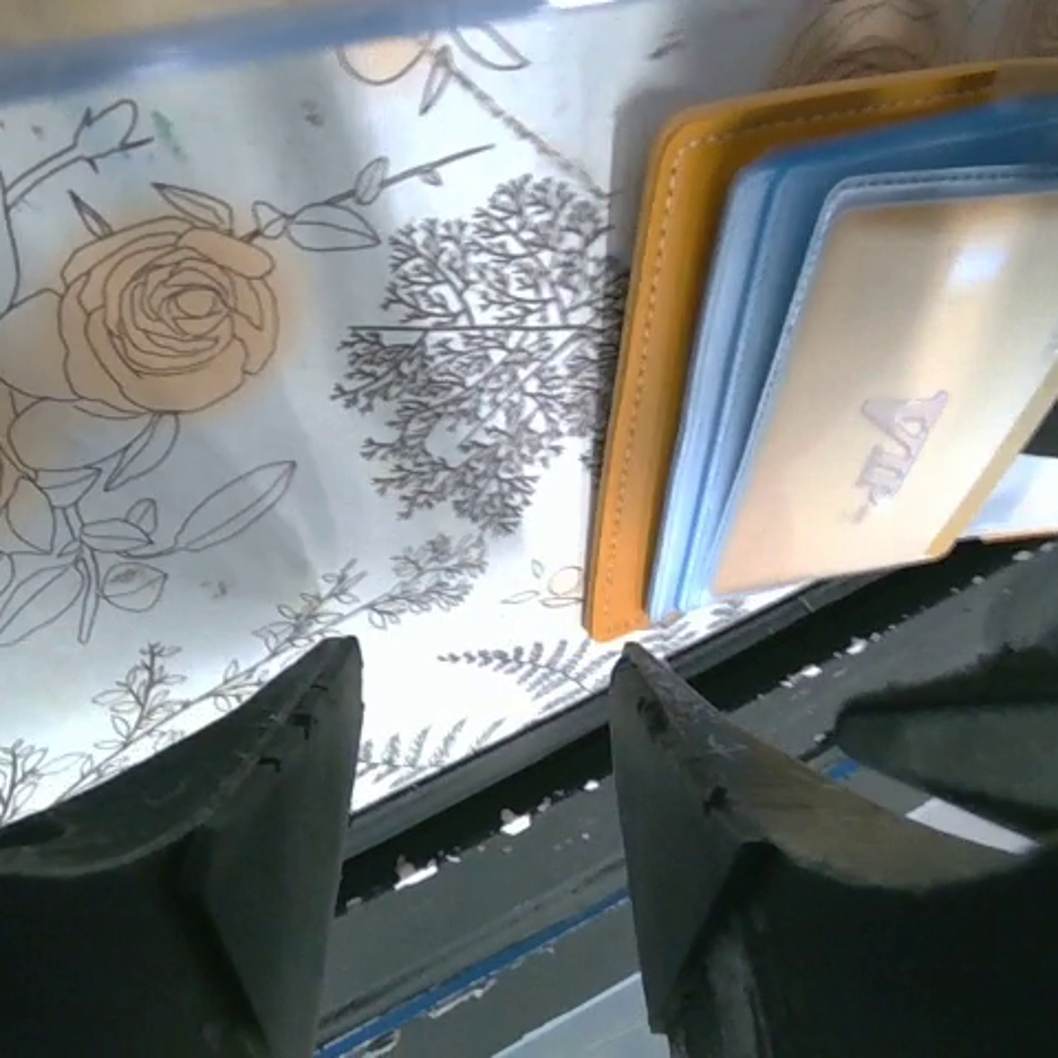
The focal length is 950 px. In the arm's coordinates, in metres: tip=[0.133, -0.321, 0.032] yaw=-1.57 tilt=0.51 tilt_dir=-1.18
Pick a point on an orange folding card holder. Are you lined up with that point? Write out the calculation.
Orange folding card holder: pixel (726, 133)
Spot straight below the gripper: (426, 581)
Error right in the picture ≈ 0.042 m
Error up in the picture ≈ 0.071 m
Picture right, in the arm's axes = (cos(yaw), sin(yaw)) = (cos(-1.57), sin(-1.57)) = (0.001, -1.000)
Picture up, in the arm's axes = (-sin(yaw), cos(yaw)) = (1.000, 0.001)
Move = error right × picture right + error up × picture up = 0.042 × (0.001, -1.000) + 0.071 × (1.000, 0.001) = (0.071, -0.042) m
Goal = tip + move = (0.133, -0.321) + (0.071, -0.042) = (0.204, -0.363) m
Distance to move = √(0.071² + (-0.042)²) = 0.082 m
Lined up (within 0.02 m)? 0.082 ≥ 0.02, so no
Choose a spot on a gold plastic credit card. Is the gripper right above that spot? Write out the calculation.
Gold plastic credit card: pixel (959, 298)
Spot straight below the gripper: (426, 581)
Error right in the picture ≈ 0.078 m
Error up in the picture ≈ 0.047 m
Picture right, in the arm's axes = (cos(yaw), sin(yaw)) = (cos(-1.57), sin(-1.57)) = (0.001, -1.000)
Picture up, in the arm's axes = (-sin(yaw), cos(yaw)) = (1.000, 0.001)
Move = error right × picture right + error up × picture up = 0.078 × (0.001, -1.000) + 0.047 × (1.000, 0.001) = (0.047, -0.078) m
Goal = tip + move = (0.133, -0.321) + (0.047, -0.078) = (0.180, -0.399) m
Distance to move = √(0.047² + (-0.078)²) = 0.091 m
Lined up (within 0.02 m)? 0.091 ≥ 0.02, so no
